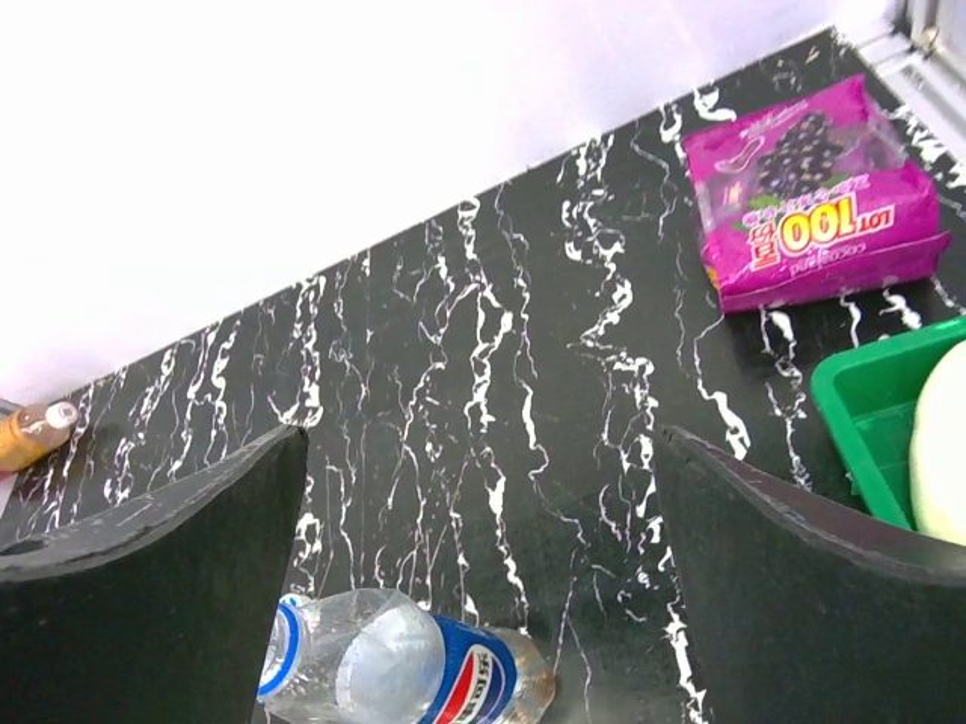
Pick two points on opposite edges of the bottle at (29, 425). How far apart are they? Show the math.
Physical size ≈ 6.5 cm
Edge pixels: (19, 408), (46, 452)
Size in pixels = √((46 − 19)² + (452 − 408)²) = 52 px
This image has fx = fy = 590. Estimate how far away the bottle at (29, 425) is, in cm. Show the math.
Depth = focal length × physical size ÷ size in pixels = 590 × 6.5 ÷ 52 = 73.8 cm
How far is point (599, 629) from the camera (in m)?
0.376
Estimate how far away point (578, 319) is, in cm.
50.2
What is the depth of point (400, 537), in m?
0.477
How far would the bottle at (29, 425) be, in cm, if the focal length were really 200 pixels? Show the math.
Depth = focal length × physical size ÷ size in pixels = 200 × 6.5 ÷ 52 = 25.0 cm
